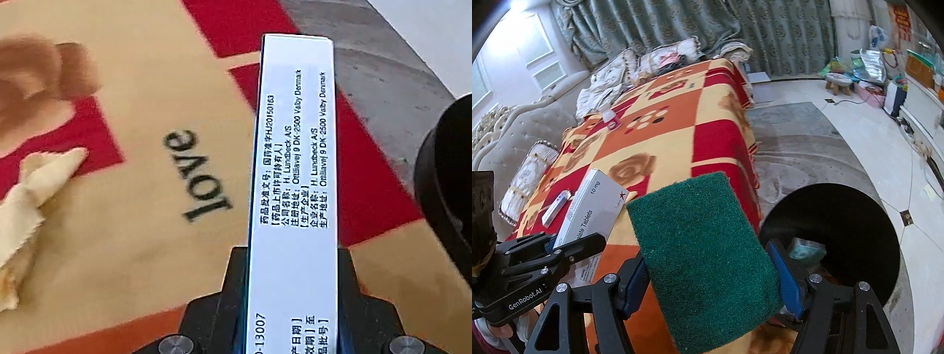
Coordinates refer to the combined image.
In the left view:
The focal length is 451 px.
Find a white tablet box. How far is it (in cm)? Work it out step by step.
Location: (296, 235)
Edges: (247, 291), (337, 291)
Size in the image = 337 − 247 = 90 px
True size ≈ 1.8 cm
Depth = focal length × true size / size in the image = 451 × 1.8 / 90 = 9.0 cm
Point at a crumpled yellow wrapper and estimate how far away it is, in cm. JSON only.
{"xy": [29, 227], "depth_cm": 17.8}
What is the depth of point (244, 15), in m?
0.32
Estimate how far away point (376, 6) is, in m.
1.23
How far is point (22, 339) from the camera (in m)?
0.16
